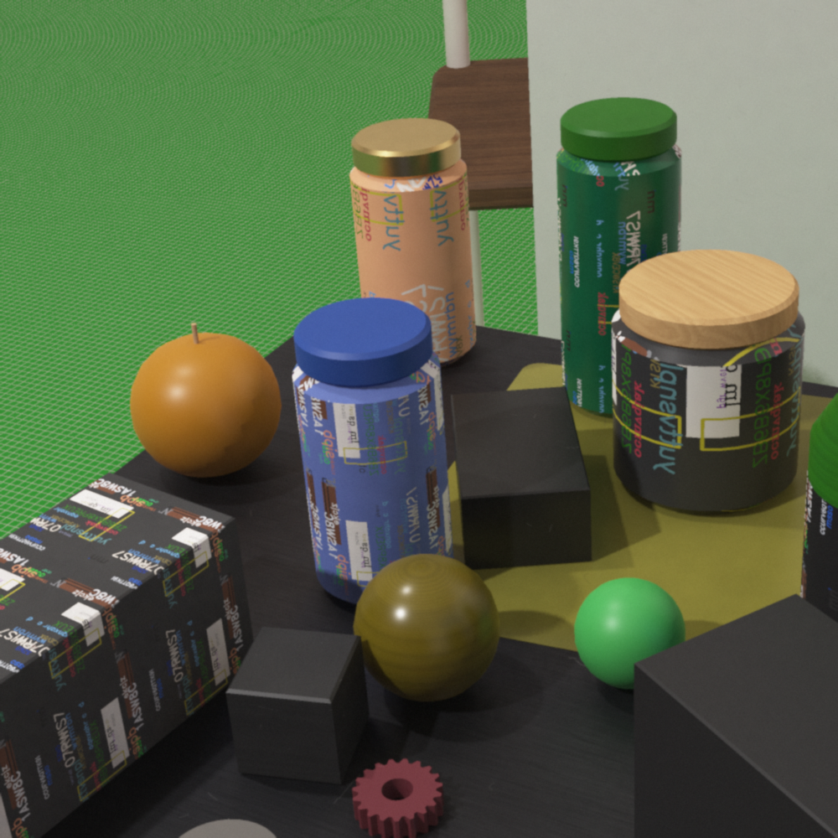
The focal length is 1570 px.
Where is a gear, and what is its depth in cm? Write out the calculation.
Pixel: (402, 811)
Edge pixels: (353, 801), (442, 795)
Span in the image = √((442 − 353)² + (801 − 795)²) = 89 px
Real span ≈ 3.2 cm
Distance = focal length × real span / span in the image = 1570 × 3.2 / 89 = 56.4 cm
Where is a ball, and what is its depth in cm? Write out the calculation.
Pixel: (426, 627)
Edge pixels: (405, 558), (449, 697)
Span in the image = √((449 − 405)² + (697 − 558)²) = 146 px
Real span ≈ 5.5 cm
Distance = focal length × real span / span in the image = 1570 × 5.5 / 146 = 59.1 cm
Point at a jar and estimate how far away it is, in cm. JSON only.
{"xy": [610, 225], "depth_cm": 74.5}
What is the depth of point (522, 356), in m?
0.871
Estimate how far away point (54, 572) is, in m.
0.584
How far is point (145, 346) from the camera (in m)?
2.313
